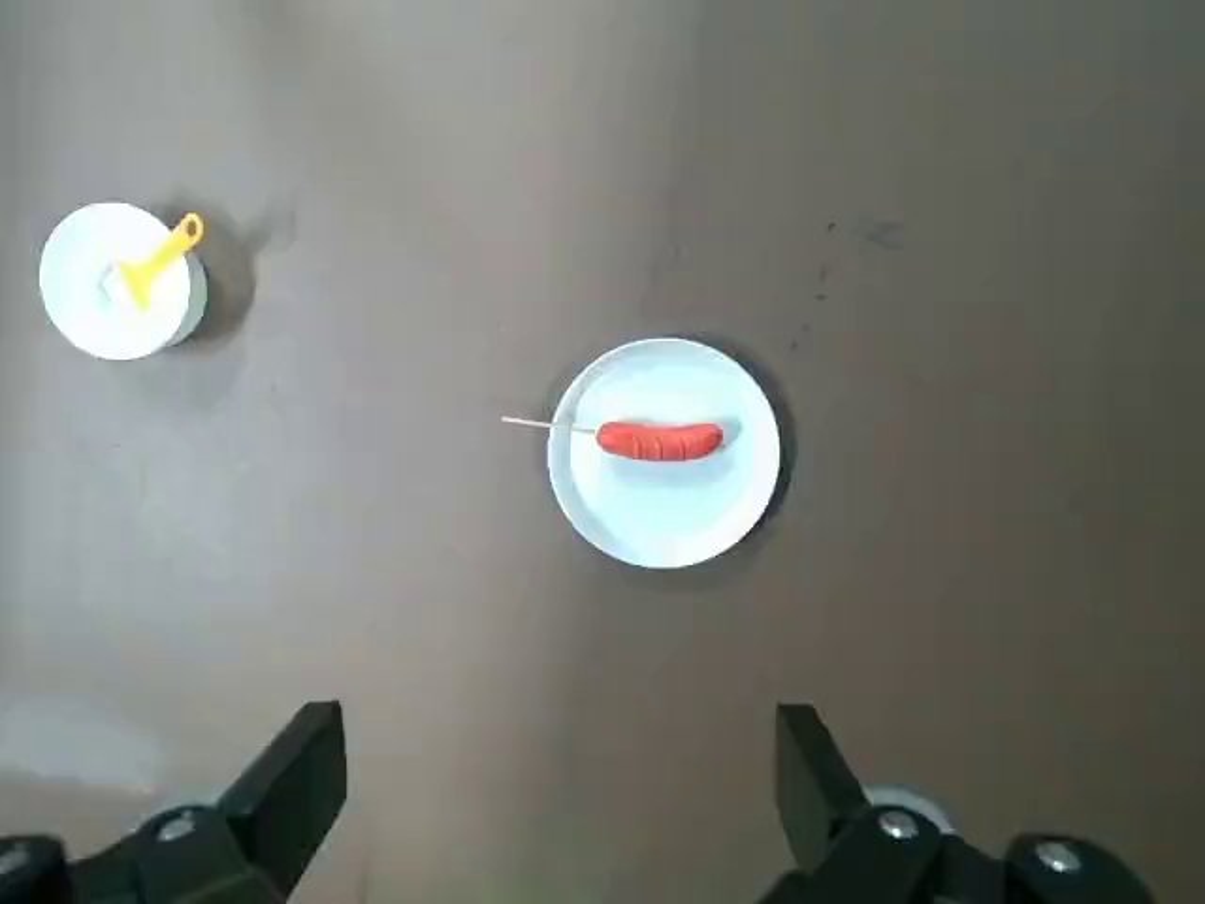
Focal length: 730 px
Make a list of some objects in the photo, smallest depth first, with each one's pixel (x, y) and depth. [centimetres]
red sausage on stick: [626, 439], 56.8 cm
yellow brush: [125, 283], 58.7 cm
white plate: [650, 515], 60.2 cm

